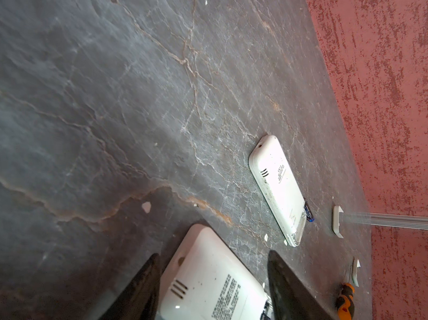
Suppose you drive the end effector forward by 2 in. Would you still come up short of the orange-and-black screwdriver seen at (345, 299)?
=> Yes
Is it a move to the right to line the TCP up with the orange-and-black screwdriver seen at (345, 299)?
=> Yes
